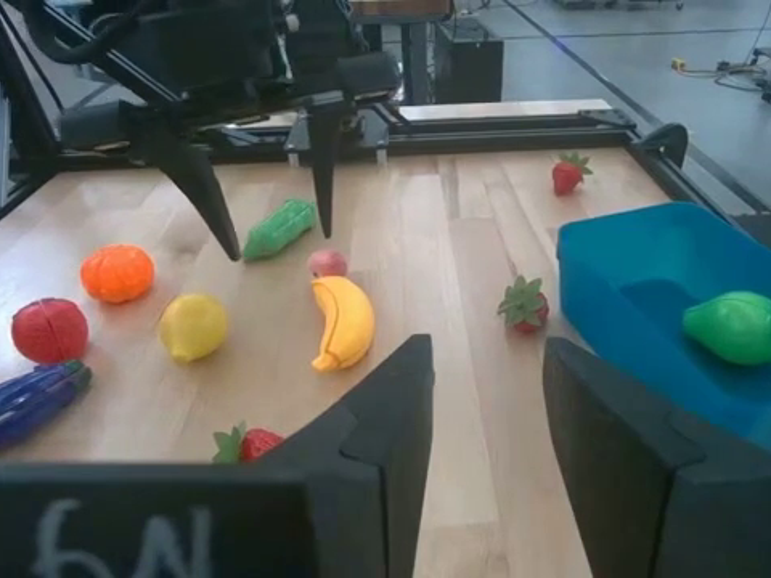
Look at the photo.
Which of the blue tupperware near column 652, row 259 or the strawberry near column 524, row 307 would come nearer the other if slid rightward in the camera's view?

The strawberry

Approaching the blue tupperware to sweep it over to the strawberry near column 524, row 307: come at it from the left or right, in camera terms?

Right

